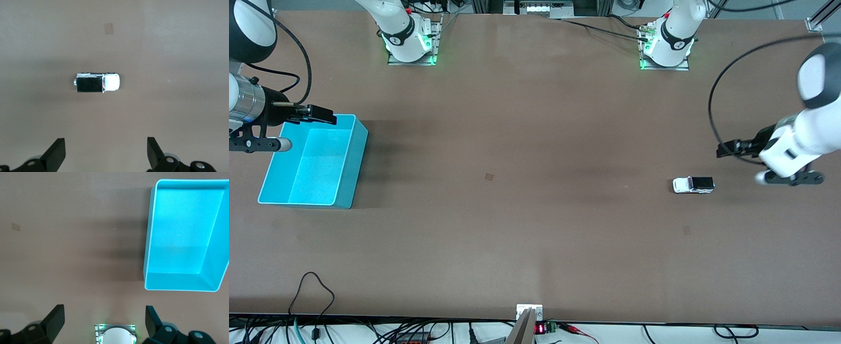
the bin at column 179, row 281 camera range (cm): 48.6
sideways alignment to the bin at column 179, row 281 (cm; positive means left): -23.8
